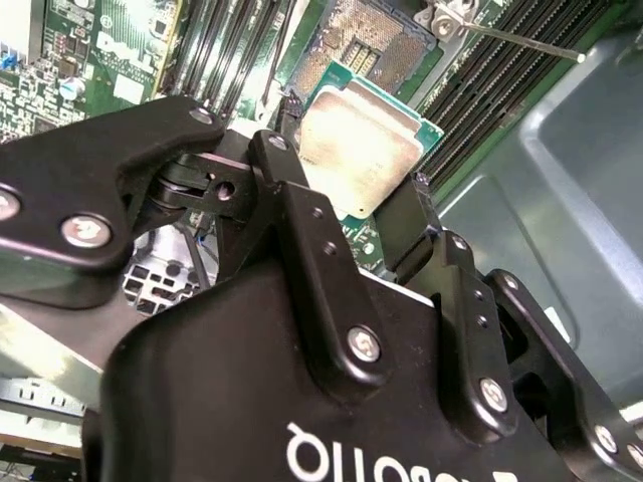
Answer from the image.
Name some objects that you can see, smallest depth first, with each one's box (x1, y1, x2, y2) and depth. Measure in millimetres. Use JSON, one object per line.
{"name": "green motherboard", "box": [0, 0, 627, 272], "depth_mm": 188}
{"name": "black memory slot", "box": [425, 2, 608, 189], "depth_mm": 228}

